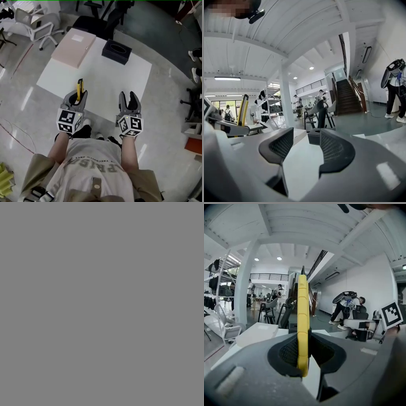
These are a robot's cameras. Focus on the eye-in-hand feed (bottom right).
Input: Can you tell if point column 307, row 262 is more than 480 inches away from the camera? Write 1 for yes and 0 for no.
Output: 0
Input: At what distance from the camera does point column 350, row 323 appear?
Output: 16.8 centimeters
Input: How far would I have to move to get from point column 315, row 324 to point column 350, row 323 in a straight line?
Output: 204.1 centimeters
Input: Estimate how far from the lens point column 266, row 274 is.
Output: 488.3 centimeters
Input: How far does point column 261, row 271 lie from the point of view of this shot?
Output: 472.8 centimeters
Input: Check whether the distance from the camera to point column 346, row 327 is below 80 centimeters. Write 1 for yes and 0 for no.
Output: 0
